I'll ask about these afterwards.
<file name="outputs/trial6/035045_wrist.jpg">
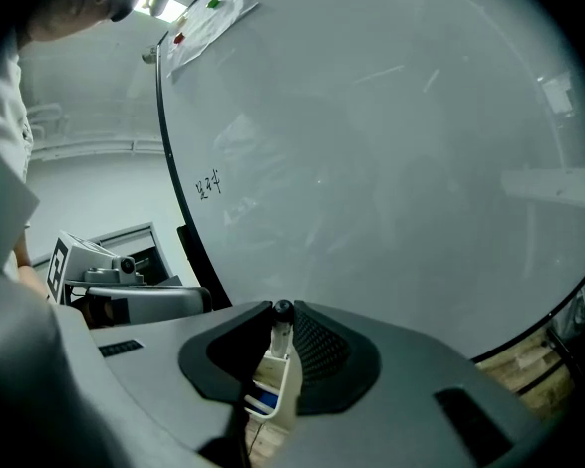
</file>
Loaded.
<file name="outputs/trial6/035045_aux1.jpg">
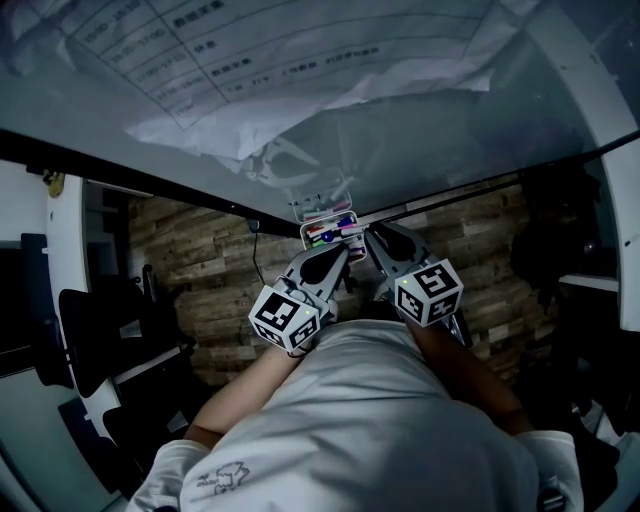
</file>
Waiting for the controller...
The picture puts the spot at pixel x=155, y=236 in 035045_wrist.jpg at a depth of 157.9 cm.
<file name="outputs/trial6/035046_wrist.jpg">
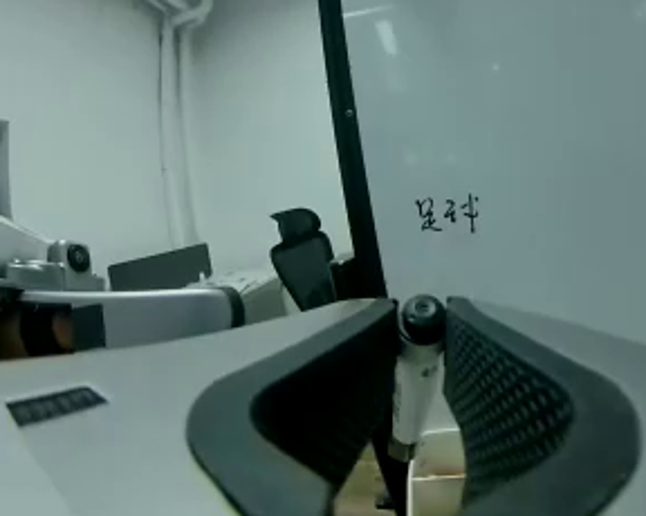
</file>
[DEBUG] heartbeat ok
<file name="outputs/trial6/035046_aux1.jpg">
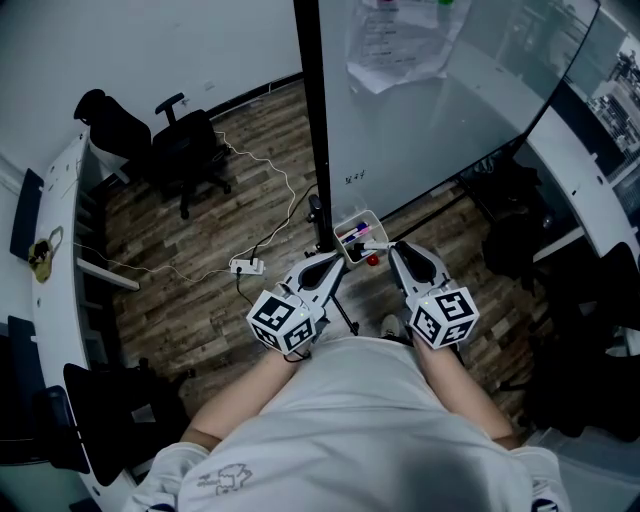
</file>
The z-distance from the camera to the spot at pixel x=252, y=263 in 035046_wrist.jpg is 261.1 cm.
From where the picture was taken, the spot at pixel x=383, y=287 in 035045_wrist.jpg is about 12.3 cm away.
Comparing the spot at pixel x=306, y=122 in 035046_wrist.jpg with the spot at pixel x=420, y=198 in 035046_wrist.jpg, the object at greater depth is the spot at pixel x=306, y=122 in 035046_wrist.jpg.
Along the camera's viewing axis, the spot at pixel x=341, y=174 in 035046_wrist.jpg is 26.9 cm out.
